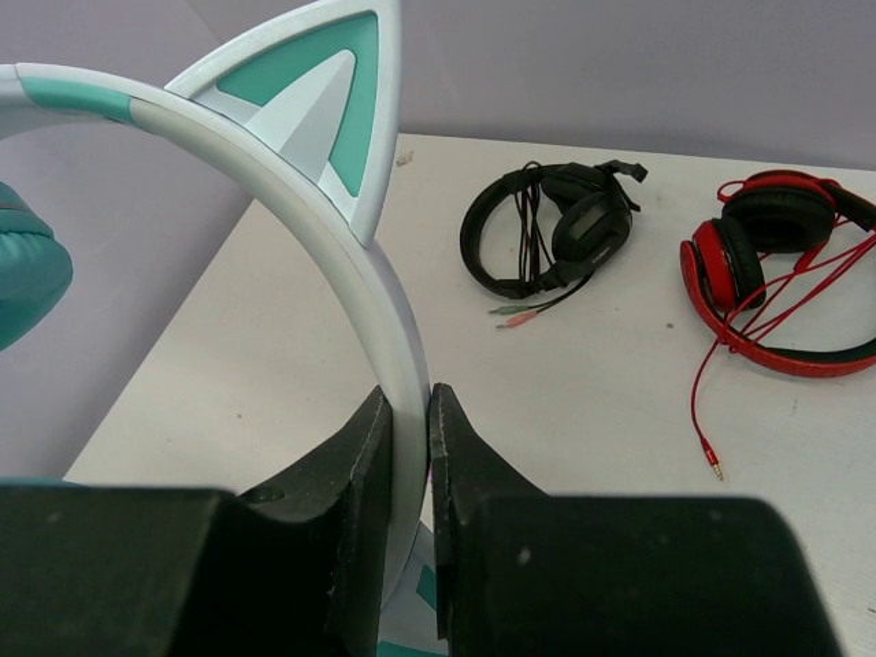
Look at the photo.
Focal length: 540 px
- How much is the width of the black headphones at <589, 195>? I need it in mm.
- Just about 196 millimetres.
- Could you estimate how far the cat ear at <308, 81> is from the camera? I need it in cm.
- I'd estimate 11.1 centimetres.
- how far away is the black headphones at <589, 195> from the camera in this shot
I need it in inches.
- The black headphones at <589, 195> sits about 21.6 inches away.
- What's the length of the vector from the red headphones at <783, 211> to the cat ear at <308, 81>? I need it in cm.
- Straight line: 47.5 centimetres.
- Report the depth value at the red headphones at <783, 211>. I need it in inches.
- I'd estimate 17.9 inches.
